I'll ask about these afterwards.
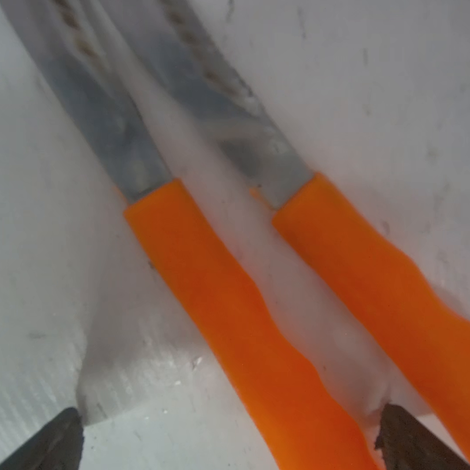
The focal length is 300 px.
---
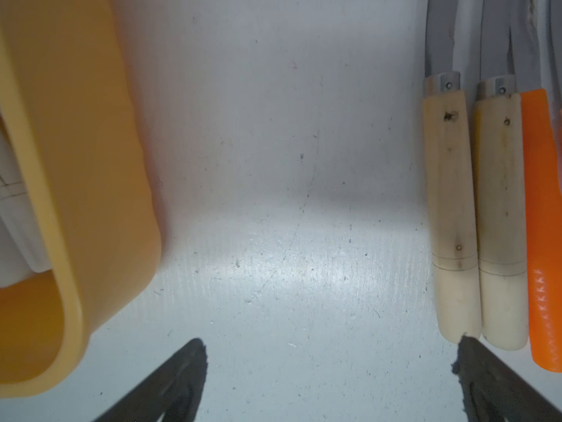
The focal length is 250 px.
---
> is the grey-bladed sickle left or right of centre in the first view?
left
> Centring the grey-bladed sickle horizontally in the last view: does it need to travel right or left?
left
